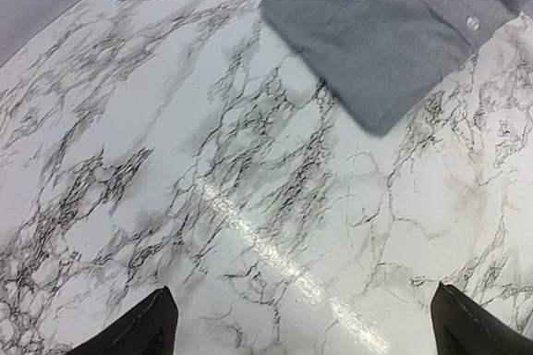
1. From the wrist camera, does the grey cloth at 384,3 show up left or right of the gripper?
right
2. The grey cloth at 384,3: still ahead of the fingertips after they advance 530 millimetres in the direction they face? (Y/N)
N
